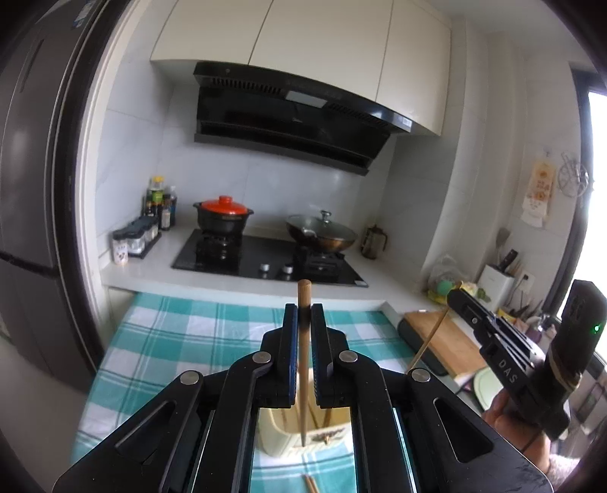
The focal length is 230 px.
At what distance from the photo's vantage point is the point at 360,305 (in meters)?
0.828

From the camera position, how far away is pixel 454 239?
0.946 metres

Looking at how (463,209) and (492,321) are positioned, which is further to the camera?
(463,209)

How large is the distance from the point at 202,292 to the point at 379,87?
0.994 meters

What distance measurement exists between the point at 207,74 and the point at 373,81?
24.45 inches

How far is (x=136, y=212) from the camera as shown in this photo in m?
0.827

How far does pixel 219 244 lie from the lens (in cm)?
89.4

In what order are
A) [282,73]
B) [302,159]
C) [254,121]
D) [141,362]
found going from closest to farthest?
[141,362] → [282,73] → [254,121] → [302,159]

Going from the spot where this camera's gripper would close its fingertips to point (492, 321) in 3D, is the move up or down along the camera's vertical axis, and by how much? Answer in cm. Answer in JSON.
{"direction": "down", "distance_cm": 2.3}

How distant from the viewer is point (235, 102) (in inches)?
31.56

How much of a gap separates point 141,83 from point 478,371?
145.4 cm

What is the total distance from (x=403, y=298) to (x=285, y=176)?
82.0 centimetres

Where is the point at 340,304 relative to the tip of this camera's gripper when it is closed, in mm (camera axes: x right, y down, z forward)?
(138, 152, 671)

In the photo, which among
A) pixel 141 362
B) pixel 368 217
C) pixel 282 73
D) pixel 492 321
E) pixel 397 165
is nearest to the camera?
pixel 492 321

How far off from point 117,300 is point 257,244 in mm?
671

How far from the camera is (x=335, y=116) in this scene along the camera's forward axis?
0.909 meters

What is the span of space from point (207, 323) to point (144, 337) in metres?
0.189

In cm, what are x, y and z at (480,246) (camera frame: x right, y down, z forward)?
(80.0, -2.2, 82.4)

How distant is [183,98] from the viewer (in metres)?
0.880

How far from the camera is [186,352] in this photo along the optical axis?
0.482 m

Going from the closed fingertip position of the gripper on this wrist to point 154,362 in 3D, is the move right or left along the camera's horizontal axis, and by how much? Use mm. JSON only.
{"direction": "left", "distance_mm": 336}

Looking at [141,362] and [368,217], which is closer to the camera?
[141,362]

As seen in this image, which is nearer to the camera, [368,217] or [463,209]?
[463,209]

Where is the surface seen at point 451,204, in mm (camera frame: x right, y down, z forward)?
(665, -207, 874)

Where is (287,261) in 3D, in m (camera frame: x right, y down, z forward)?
(-0.060, 0.042, 0.992)

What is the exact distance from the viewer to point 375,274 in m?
1.076

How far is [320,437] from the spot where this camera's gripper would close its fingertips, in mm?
296
